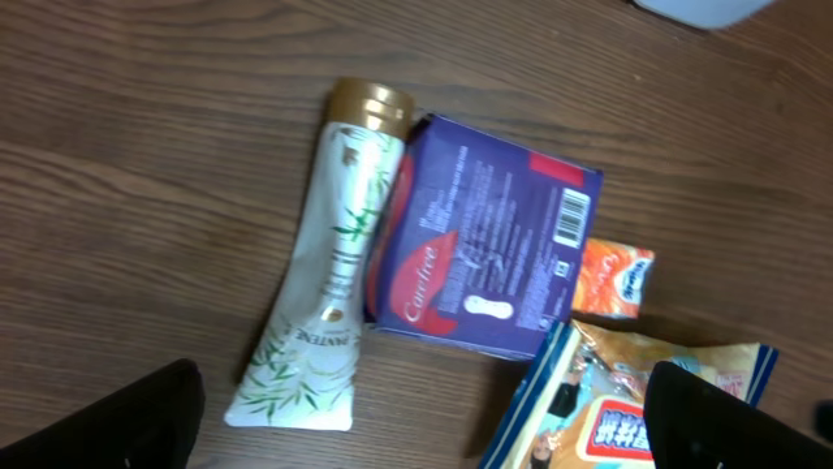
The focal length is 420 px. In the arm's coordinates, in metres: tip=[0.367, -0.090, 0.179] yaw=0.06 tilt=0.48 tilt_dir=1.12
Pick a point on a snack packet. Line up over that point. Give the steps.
Snack packet: at (617, 265)
Spot straight below the gripper: (350, 287)
Error right in the picture ~ 0.182 m
Error up in the picture ~ 0.007 m
Picture right, in the arm's axes = (cos(yaw), sin(yaw)) = (cos(0.06), sin(0.06)) = (0.998, 0.060)
Picture up, in the arm's axes = (-sin(yaw), cos(yaw)) = (-0.060, 0.998)
Move = error right * picture right + error up * picture up = 0.182 * (0.998, 0.060) + 0.007 * (-0.060, 0.998) = (0.181, 0.018) m
Target = tip + move = (0.367, -0.090) + (0.181, 0.018) = (0.548, -0.072) m
Length of the move = sqrt(0.181**2 + 0.018**2) = 0.182 m
Lined up before the move (within 0.02 m)? 0.182 >= 0.02, so no
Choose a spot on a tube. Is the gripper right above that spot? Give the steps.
Tube: at (293, 395)
Spot straight below the gripper: (350, 287)
Error right in the picture ~ -0.031 m
Error up in the picture ~ -0.066 m
Picture right, in the arm's axes = (cos(yaw), sin(yaw)) = (cos(0.06), sin(0.06)) = (0.998, 0.060)
Picture up, in the arm's axes = (-sin(yaw), cos(yaw)) = (-0.060, 0.998)
Move = error right * picture right + error up * picture up = -0.031 * (0.998, 0.060) + (-0.066) * (-0.060, 0.998) = (-0.027, -0.068) m
Target = tip + move = (0.367, -0.090) + (-0.027, -0.068) = (0.340, -0.158) m
Length of the move = sqrt((-0.027)**2 + (-0.068)**2) = 0.073 m
Lined up (within 0.02 m)? 0.073 >= 0.02, so no
